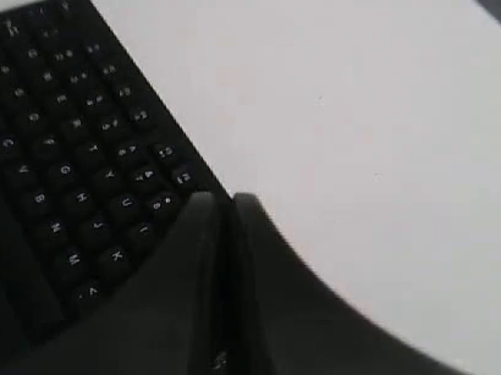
In image terms, is the keyboard near (21,149) left of the end effector? (Y/N) Y
